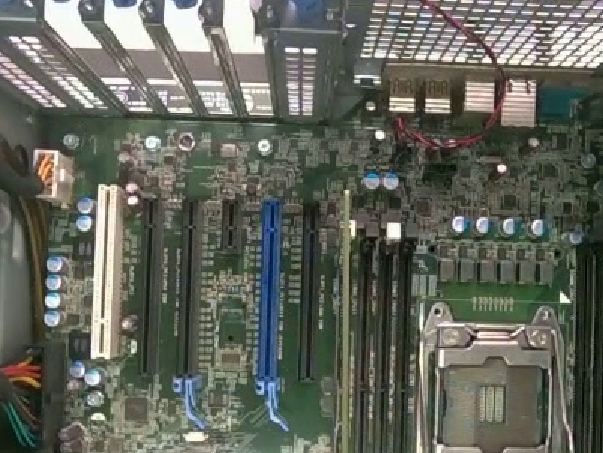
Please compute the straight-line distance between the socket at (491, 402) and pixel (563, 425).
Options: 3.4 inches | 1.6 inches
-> 1.6 inches
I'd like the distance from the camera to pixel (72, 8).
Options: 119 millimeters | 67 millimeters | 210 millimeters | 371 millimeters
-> 210 millimeters
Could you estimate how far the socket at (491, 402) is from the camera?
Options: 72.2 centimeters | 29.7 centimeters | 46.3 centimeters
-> 29.7 centimeters
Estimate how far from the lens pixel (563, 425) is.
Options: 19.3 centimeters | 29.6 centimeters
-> 29.6 centimeters
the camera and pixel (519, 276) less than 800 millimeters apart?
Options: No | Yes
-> Yes
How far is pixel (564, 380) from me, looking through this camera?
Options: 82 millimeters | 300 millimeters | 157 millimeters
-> 300 millimeters
